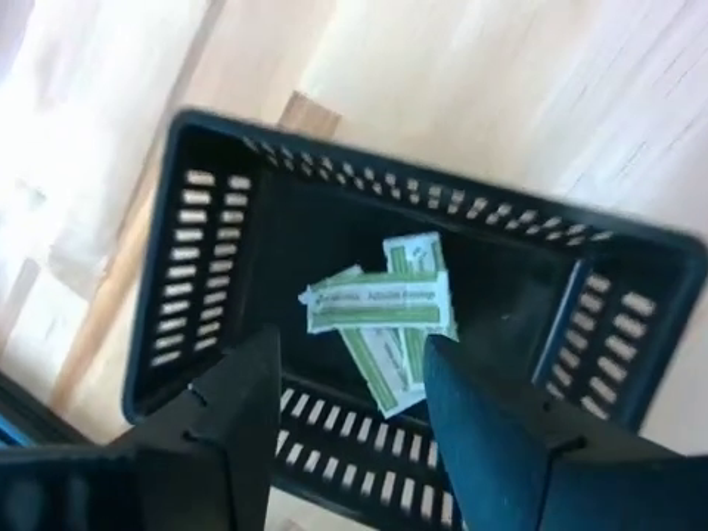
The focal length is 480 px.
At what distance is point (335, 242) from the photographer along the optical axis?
7.63 inches

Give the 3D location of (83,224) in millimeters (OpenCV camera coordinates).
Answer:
(-131, -20, 220)

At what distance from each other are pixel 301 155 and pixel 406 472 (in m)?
0.118

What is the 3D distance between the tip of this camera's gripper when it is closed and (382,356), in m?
0.086

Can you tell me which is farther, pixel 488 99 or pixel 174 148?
pixel 488 99

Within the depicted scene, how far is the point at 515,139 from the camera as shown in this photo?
18.0 cm

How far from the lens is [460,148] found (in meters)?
0.184

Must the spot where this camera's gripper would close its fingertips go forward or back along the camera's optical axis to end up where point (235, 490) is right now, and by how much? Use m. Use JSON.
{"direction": "back", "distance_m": 0.045}

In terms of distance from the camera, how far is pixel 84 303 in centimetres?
22.7

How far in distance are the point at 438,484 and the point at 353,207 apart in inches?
4.22

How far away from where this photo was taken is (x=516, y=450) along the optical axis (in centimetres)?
6.9

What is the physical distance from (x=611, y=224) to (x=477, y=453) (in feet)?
0.253

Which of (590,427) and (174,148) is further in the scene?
(174,148)

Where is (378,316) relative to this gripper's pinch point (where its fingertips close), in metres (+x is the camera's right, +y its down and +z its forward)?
(0.009, 0.000, 0.081)

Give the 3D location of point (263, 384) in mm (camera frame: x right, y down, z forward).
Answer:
(-16, 20, 81)

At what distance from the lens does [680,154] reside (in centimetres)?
17.1

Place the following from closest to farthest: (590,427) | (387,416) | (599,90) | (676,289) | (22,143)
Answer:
(590,427) → (676,289) → (599,90) → (387,416) → (22,143)

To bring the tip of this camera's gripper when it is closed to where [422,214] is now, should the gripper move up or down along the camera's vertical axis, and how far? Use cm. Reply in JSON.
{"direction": "up", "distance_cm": 3.9}

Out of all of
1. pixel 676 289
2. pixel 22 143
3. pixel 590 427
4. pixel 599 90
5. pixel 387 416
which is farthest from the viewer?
pixel 22 143

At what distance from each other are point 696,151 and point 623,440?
0.146 metres

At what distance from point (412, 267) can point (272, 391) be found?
108mm

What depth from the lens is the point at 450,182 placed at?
0.444ft

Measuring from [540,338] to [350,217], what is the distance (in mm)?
86

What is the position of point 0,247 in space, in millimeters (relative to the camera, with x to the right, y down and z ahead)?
(-183, -10, 231)

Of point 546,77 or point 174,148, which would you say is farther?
point 546,77

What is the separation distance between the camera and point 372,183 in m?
0.162

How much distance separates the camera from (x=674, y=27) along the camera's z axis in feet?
0.545
